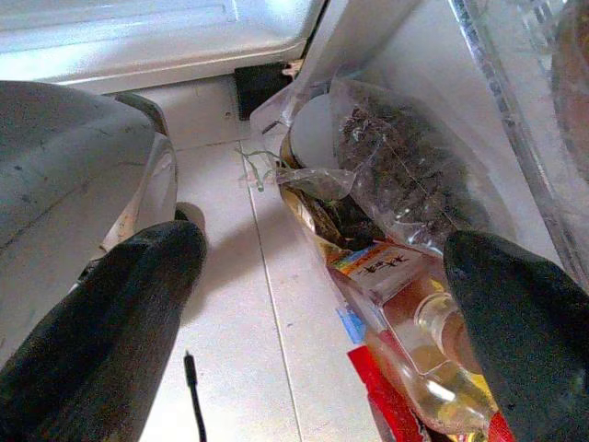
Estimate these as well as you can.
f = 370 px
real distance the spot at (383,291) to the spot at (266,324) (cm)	32.6
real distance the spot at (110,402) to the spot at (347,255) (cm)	28.6
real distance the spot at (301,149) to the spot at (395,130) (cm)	8.4
